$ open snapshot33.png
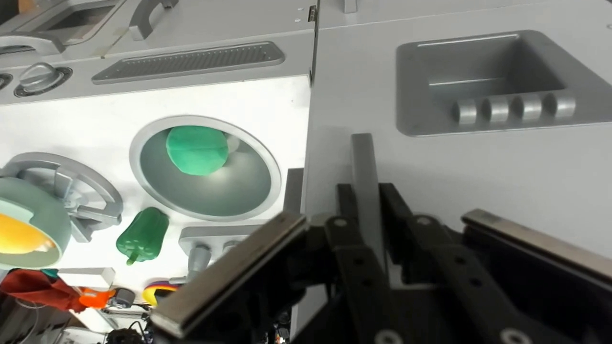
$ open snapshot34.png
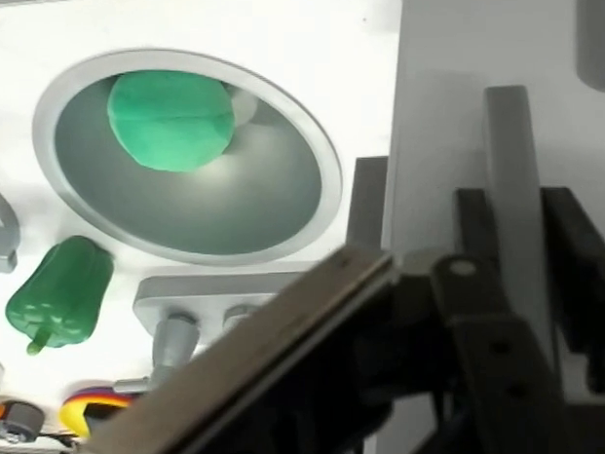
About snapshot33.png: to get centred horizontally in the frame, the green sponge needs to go right.
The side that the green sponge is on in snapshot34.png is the left.
